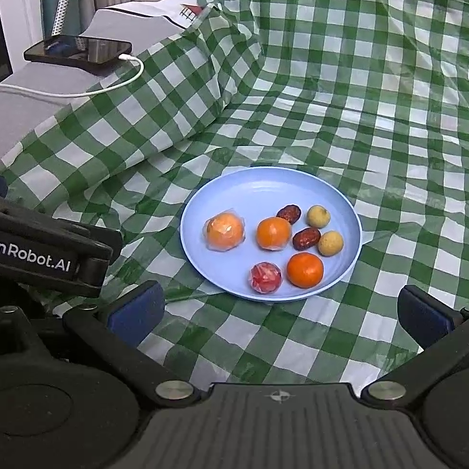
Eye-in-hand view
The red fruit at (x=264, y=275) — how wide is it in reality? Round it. about 3 cm
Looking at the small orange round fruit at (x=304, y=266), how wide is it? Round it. about 4 cm
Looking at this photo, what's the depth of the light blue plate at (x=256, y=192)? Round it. about 45 cm
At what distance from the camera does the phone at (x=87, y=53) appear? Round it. about 40 cm
